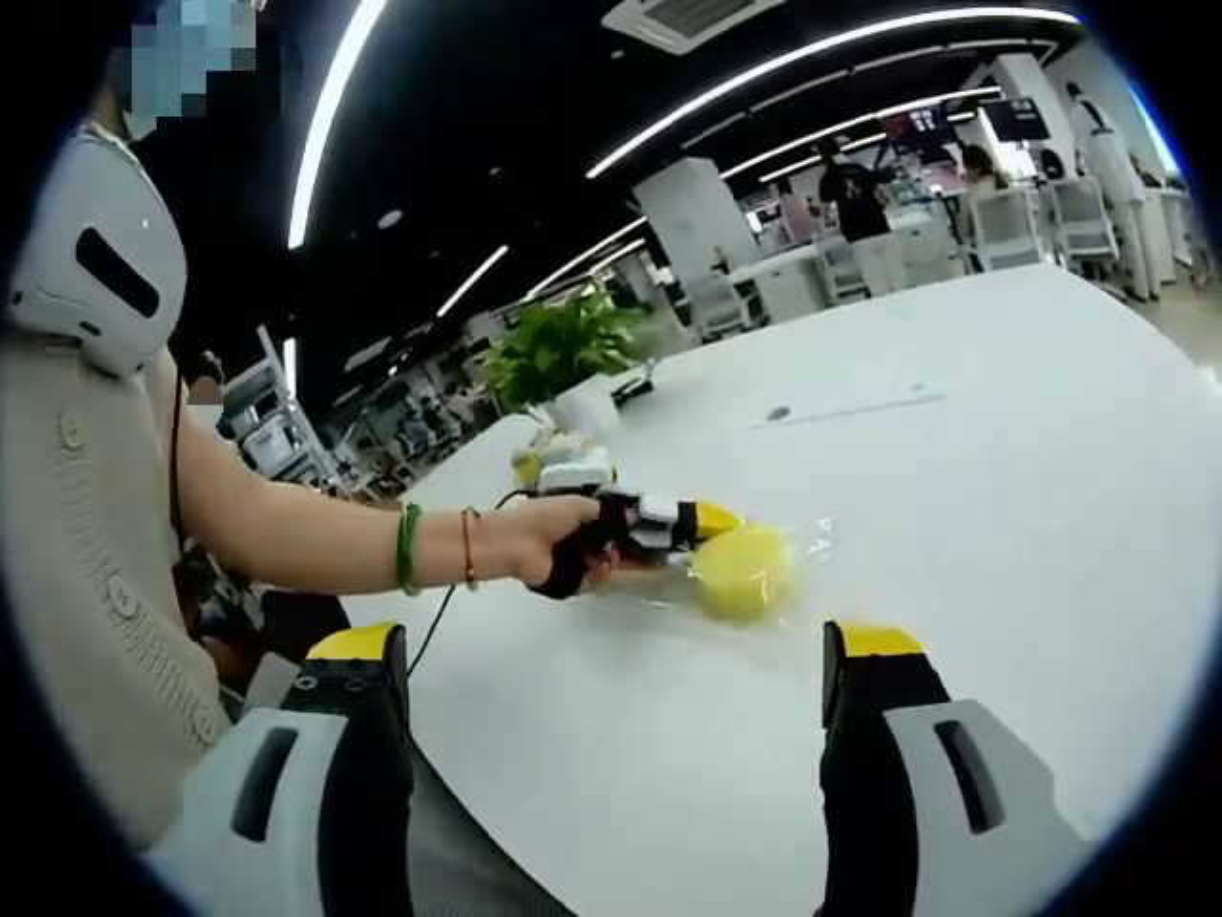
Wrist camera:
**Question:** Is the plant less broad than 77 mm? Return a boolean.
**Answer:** False

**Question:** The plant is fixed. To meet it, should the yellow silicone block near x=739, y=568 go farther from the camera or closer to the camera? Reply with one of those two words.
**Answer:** Farther

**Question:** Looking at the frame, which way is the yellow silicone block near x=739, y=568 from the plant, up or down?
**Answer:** Down

